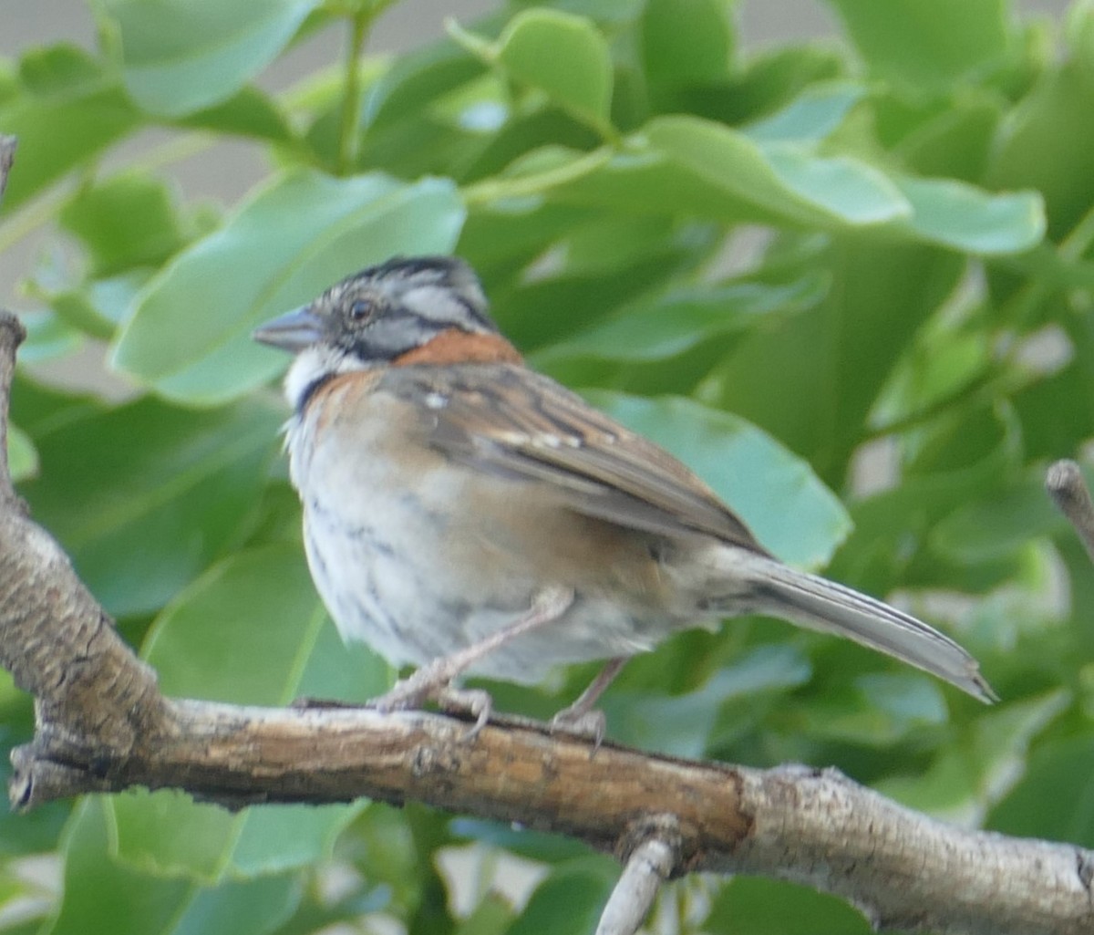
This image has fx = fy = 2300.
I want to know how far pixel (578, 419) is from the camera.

Roughly 40.1 centimeters from the viewpoint.

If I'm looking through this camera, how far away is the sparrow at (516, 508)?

That's 38.5 centimeters.

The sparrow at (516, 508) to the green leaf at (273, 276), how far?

Around 5.6 centimeters.

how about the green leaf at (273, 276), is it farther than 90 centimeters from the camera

no

